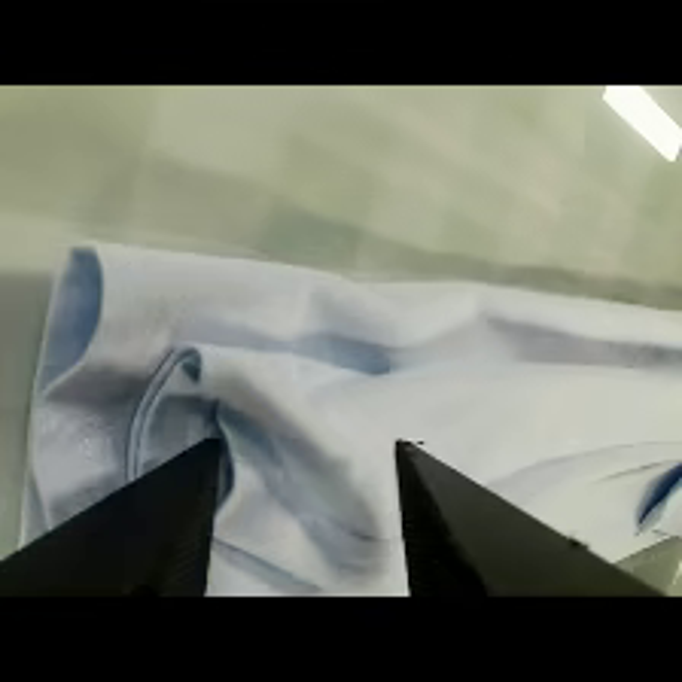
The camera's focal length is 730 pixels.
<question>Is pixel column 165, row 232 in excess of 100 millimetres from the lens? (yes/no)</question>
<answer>yes</answer>
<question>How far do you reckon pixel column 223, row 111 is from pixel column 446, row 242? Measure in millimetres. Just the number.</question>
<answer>104</answer>
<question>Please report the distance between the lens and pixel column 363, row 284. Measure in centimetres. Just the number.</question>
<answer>22.8</answer>
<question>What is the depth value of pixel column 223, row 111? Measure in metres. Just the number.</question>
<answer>0.177</answer>
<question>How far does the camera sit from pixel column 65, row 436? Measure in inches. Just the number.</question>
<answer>6.7</answer>
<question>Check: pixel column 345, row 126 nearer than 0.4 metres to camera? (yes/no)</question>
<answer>yes</answer>
